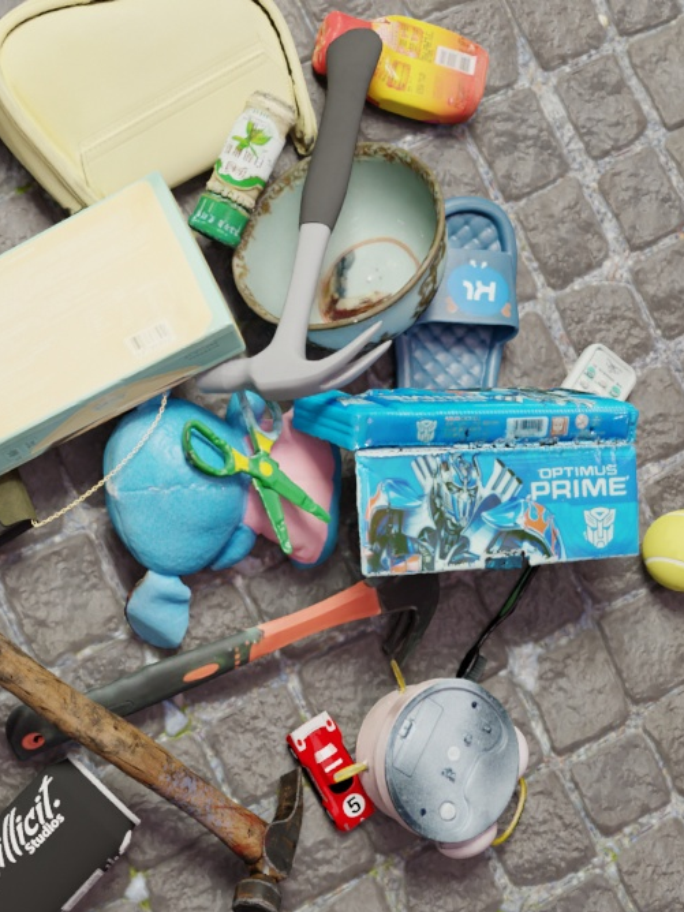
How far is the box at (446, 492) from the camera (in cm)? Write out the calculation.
Edges: (298, 428), (637, 410)
Physical span across the view ≈ 24.4 cm
Span in pixels = √((637 - 298)² + (428 - 410)²) = 339 px
Focal length ≈ 1250 px
Distance = focal length · physical span / span in pixels = 1250 · 24.4 / 339 = 90.0 cm
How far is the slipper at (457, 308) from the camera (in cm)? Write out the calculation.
Edges: (499, 206), (433, 391)
Physical span across the view ≈ 15.3 cm
Span in pixels = √((499 - 433)² + (391 - 206)²) = 196 px
Distance = focal length · physical span / span in pixels = 1250 · 15.3 / 196 = 97.6 cm
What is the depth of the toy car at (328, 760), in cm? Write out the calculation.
Edges: (305, 722), (361, 822)
Physical span across the view ≈ 8.6 cm
Span in pixels = √((361 - 305)² + (822 - 722)²) = 115 px
Distance = focal length · physical span / span in pixels = 1250 · 8.6 / 115 = 93.5 cm
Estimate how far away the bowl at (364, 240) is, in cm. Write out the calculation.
Edges: (235, 247), (446, 247)
Physical span across the view ≈ 15.6 cm
Span in pixels = 446 - 235 = 211 px
Distance = focal length · physical span / span in pixels = 1250 · 15.6 / 211 = 92.4 cm
